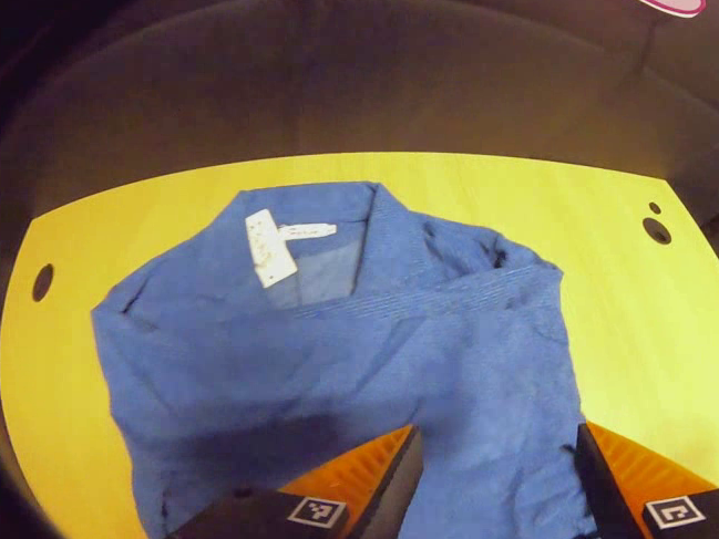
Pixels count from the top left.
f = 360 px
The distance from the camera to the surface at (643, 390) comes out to 247 millimeters.
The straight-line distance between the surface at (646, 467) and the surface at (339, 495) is 95 millimeters.
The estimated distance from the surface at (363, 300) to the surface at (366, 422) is 112 millimeters.
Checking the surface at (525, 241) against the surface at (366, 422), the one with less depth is the surface at (366, 422).
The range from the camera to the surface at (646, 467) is 64 millimeters.
